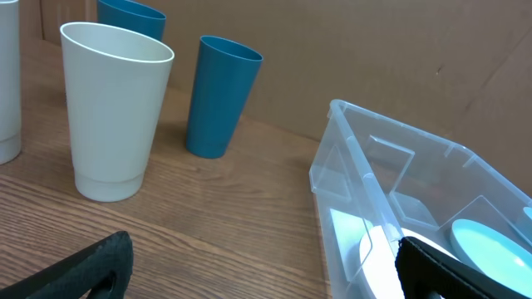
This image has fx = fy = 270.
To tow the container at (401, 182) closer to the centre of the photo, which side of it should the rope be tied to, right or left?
Left
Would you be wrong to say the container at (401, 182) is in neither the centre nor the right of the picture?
Yes
